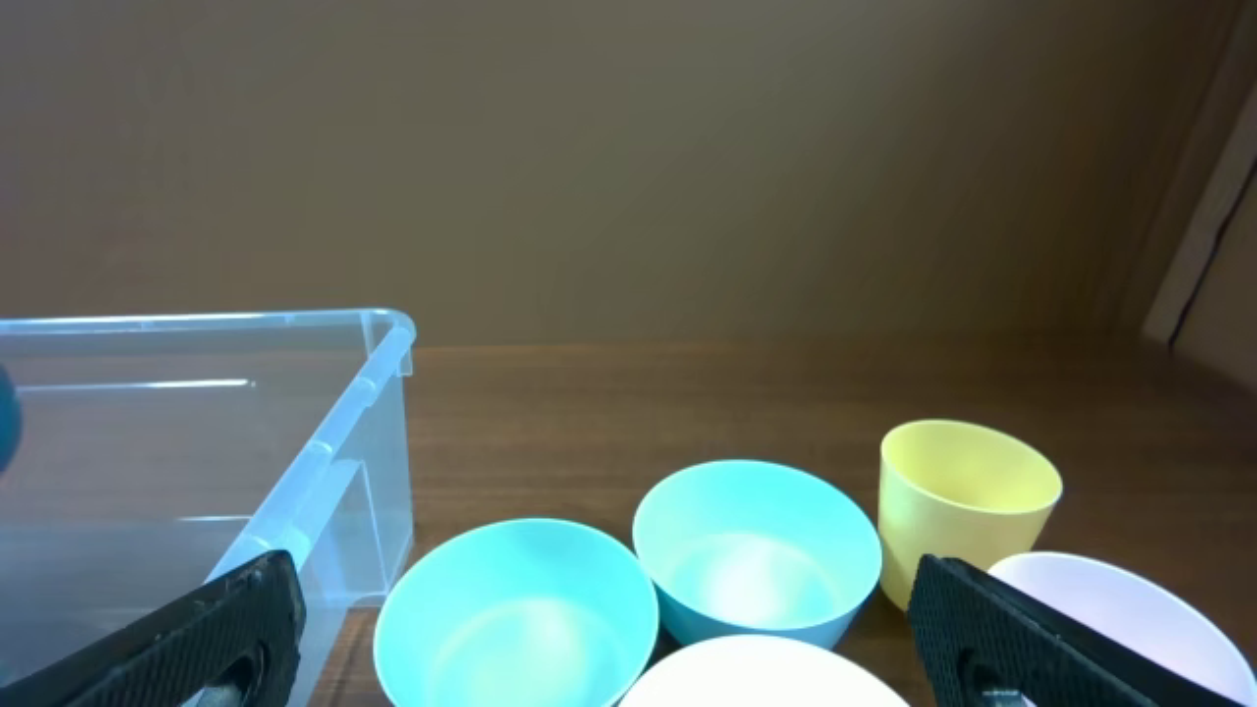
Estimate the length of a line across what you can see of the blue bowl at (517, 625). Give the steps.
True span ≈ 11.8 cm
Edges: (382, 612), (656, 612)
Span in the image = 656 − 382 = 274 px
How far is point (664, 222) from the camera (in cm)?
59.5
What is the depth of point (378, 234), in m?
0.584
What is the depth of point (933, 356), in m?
0.604
